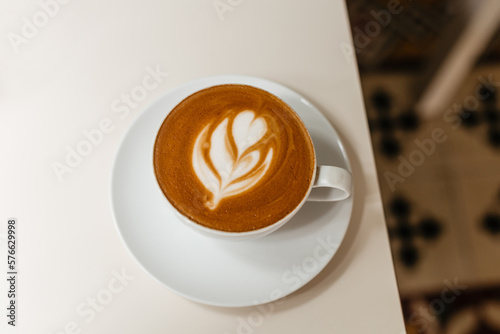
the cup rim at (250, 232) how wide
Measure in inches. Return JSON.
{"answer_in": 3.6}
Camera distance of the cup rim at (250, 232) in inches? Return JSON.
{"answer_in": 16.4}
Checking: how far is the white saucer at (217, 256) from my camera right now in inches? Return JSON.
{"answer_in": 17.8}
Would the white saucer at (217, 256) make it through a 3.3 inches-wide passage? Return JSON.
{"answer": false}
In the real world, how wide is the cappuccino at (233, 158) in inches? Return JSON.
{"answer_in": 3.7}
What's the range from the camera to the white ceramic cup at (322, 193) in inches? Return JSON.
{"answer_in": 17.7}
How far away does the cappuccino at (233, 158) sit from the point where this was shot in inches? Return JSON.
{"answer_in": 16.9}
